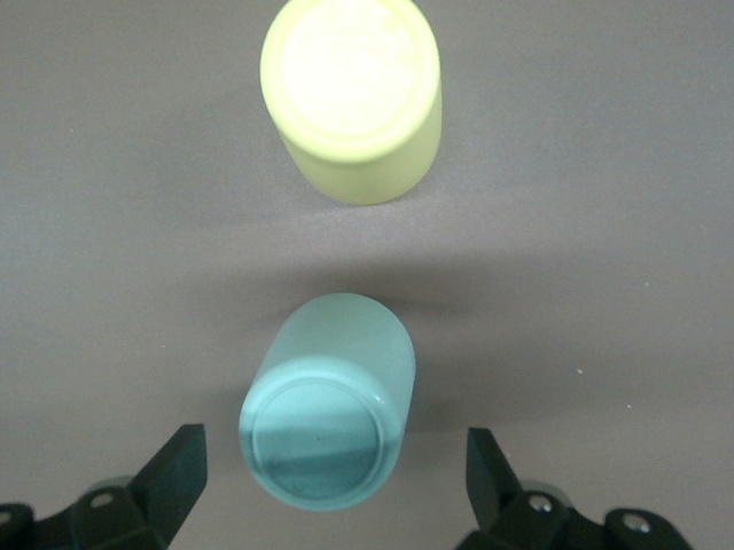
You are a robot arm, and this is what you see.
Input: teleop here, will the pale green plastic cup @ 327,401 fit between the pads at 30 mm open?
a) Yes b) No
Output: b
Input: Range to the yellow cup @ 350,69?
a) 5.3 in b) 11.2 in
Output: a
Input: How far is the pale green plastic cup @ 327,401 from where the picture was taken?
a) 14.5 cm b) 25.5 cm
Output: a
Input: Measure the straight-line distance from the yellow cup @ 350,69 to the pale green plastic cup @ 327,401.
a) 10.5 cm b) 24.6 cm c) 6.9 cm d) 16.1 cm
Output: a
